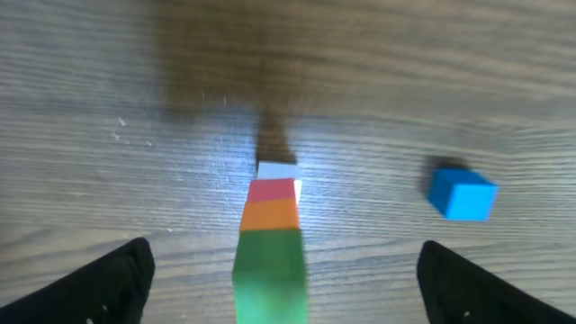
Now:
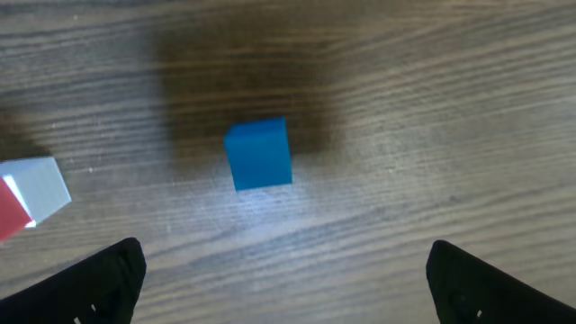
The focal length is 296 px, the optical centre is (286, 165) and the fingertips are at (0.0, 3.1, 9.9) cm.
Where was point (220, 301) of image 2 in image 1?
[363, 292]
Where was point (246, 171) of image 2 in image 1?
[462, 206]
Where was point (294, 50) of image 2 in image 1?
[500, 128]
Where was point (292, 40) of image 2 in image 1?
[501, 121]
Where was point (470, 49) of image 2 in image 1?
out of view
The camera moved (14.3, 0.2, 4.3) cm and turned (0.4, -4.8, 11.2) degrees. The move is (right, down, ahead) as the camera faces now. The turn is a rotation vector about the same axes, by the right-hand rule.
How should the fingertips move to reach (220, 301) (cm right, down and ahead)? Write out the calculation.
Same point in image 1: (363, 292)
Lens distortion: small
Without the rotation = (363, 292) rotated by (-0.4, 4.8, -11.2) degrees = (415, 278)
Disparity in x = 415 - 220 = 195 px
Pixels from centre = 415 - 286 = 129 px
Depth = (focal length · move right - pixels from centre · move ahead) / disparity = (296 · 14.3 - 129 · 4.3) / 195 = (4232.8 - 554.7) / 195 = 3678.1 / 195 = 18.9 cm
Right of the camera = (x - centre x) · depth / focal length = (220 - 286) · 18.9 / 296 = -4.2 cm
Down from the camera = (y - centre y) · depth / focal length = (301 - 165) · 18.9 / 296 = 8.7 cm
Offset = (right, down, depth) - fingertips = (-4.2, 8.7, 18.9) - (0.0, 3.1, 9.9) = (-4.2, 5.6, 9.0) cm
Between the fingers? no
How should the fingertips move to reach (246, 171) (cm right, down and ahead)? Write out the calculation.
Same point in image 1: (462, 206)
Lens distortion: small
Without the rotation = (462, 206) rotated by (-0.4, 4.8, -11.2) degrees = (503, 171)
Disparity in x = 503 - 246 = 257 px
Pixels from centre = 503 - 286 = 217 px
Depth = (focal length · move right - pixels from centre · move ahead) / disparity = (296 · 14.3 - 217 · 4.3) / 257 = (4232.8 - 933.1) / 257 = 3299.7 / 257 = 12.8 cm
Right of the camera = (x - centre x) · depth / focal length = (246 - 286) · 12.8 / 296 = -1.7 cm
Down from the camera = (y - centre y) · depth / focal length = (171 - 165) · 12.8 / 296 = 0.3 cm
Offset = (right, down, depth) - fingertips = (-1.7, 0.3, 12.8) - (0.0, 3.1, 9.9) = (-1.7, -2.8, 2.9) cm
Between the fingers? no
